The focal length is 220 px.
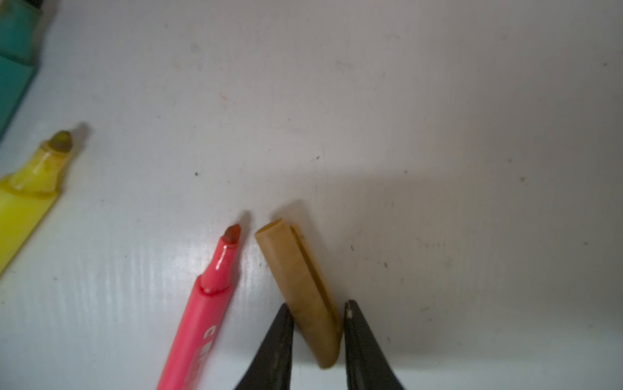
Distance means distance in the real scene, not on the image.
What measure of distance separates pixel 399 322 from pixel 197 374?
0.292 ft

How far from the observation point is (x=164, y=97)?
0.274ft

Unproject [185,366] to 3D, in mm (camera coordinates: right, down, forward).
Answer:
(-52, 65, 85)

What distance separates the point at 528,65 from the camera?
0.083m

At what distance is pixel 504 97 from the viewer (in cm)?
8.5

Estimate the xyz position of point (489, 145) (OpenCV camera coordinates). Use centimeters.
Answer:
(6.8, -1.6, 8.7)

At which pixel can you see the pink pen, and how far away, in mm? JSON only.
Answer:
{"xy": [208, 304], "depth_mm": 82}

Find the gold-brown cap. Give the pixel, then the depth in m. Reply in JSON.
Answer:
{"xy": [296, 276], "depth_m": 0.083}

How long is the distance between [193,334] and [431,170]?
0.111m

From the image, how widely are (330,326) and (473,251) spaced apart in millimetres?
67

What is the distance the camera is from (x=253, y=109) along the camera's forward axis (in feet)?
0.277

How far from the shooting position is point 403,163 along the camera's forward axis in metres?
0.088

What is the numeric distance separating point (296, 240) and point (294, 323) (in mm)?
36

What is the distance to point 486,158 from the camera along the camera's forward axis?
88mm

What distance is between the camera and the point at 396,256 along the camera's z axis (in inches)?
3.68

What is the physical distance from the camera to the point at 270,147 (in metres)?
0.087
